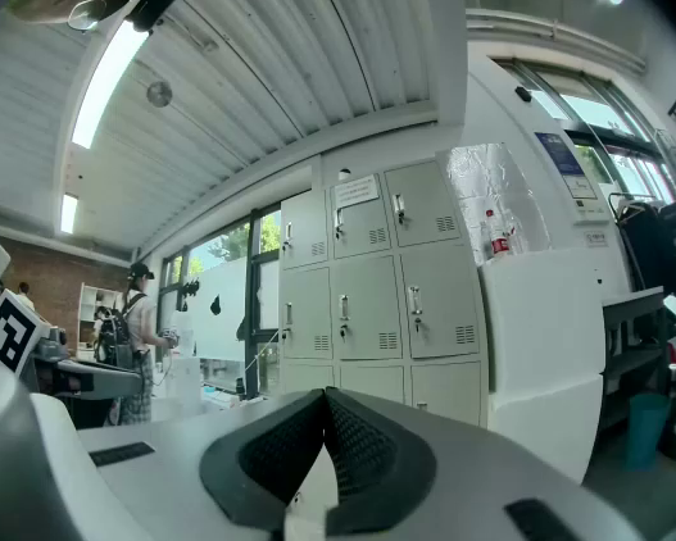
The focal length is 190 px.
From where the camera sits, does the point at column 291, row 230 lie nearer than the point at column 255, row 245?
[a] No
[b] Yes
b
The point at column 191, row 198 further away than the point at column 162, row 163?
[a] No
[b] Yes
b
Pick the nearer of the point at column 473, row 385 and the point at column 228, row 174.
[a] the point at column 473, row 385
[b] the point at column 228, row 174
a
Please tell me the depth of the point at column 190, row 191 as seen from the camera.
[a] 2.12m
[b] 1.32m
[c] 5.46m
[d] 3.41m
a
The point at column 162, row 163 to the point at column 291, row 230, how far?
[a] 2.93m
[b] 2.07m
b
